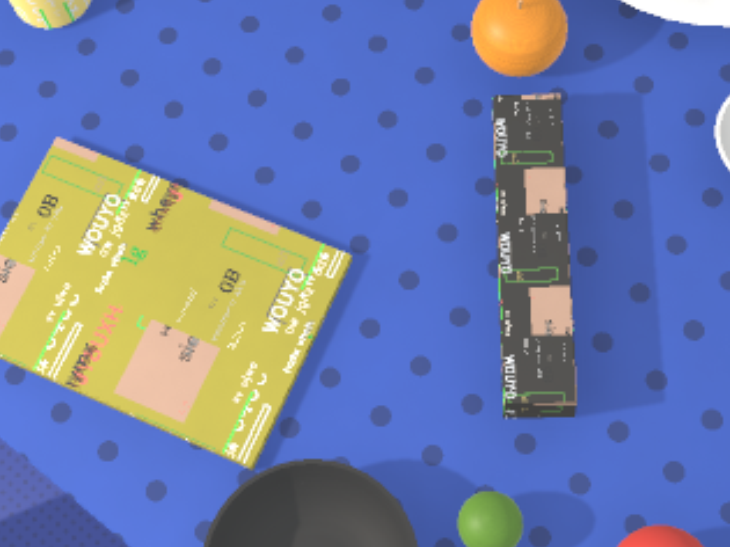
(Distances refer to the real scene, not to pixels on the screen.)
distance from point (330, 413) to point (251, 450) is roughly 5.6 cm
Point (47, 38) sits 116.0 cm from the camera.
Judging by eye, point (198, 358) is 106.3 cm from the camera.
The distance from the camera to point (251, 450) is 104.0 cm.
Along the camera's viewing axis, point (330, 413) is 105.4 cm out.
Measured from the camera, point (339, 416) is 105.3 cm away.
